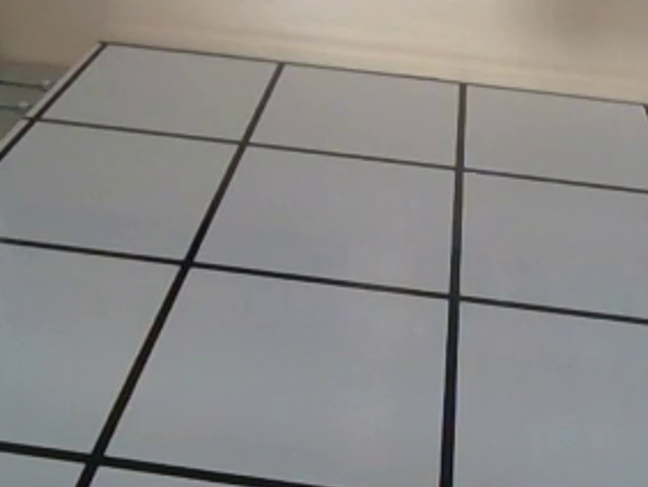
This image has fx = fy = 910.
Of the spot at pixel [559, 10] and the spot at pixel [306, 421], the lower depth value goes to the spot at pixel [306, 421].
Of the spot at pixel [564, 267] and the spot at pixel [311, 19], the lower depth value goes to the spot at pixel [564, 267].
The camera is separated from the spot at pixel [111, 288] by 326 mm.
Looking through the camera, the spot at pixel [162, 302] is about 321 mm away.
The segment joining the spot at pixel [559, 10] and the spot at pixel [162, 302] has a length of 272 mm.
From where the picture was taken, the spot at pixel [81, 364] is about 291 mm away.
Measured in 3D, the distance from the spot at pixel [564, 267] to the spot at pixel [311, 19] is 216 mm.
The vector from the spot at pixel [306, 421] to the spot at pixel [81, 364] has a length of 76 mm.
